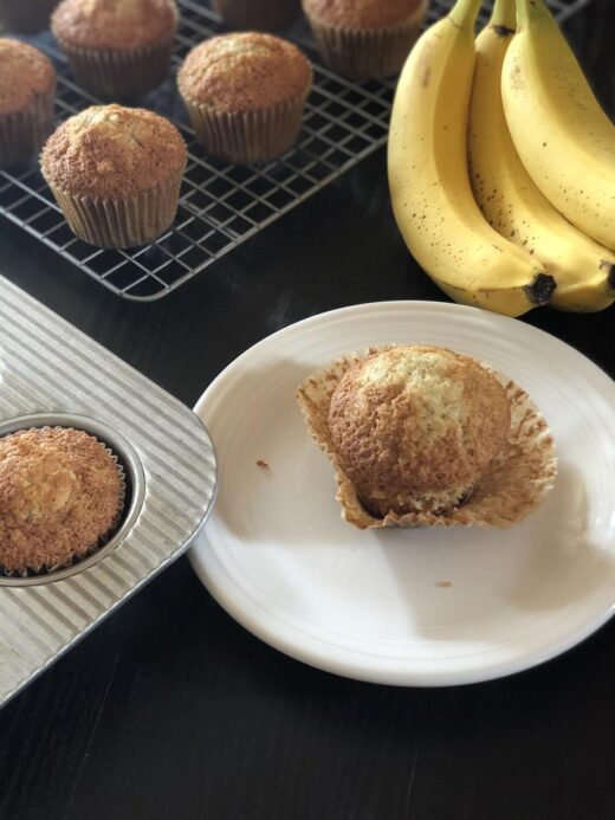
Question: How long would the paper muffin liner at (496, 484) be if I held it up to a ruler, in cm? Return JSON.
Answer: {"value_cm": 10.0}

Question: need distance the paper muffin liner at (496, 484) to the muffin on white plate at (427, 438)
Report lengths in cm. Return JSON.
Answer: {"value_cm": 4.5}

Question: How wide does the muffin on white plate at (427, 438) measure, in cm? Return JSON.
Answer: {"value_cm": 7.0}

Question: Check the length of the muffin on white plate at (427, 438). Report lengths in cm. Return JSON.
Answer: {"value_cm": 10.4}

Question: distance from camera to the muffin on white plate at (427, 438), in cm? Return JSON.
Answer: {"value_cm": 55.9}

